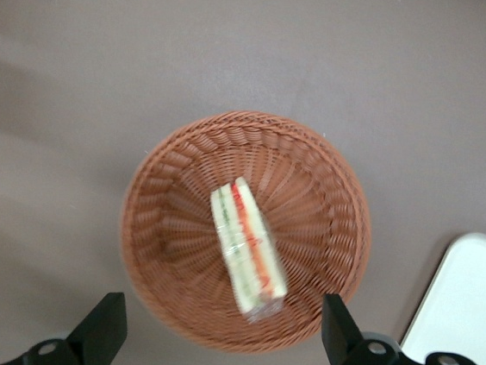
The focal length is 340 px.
gripper pushed 50 centimeters where it points... still short of the tray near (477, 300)? Answer yes or no.
No.

How far do I shift left or right to line up with the basket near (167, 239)?
Left 9.5 centimeters.

Test item: indicate whether the tray is located left or right of the gripper.
Right.

How far is the sandwich displaced sideways from the gripper fingers?
Right 0.9 centimeters.

depth of the basket
43.3 centimeters.

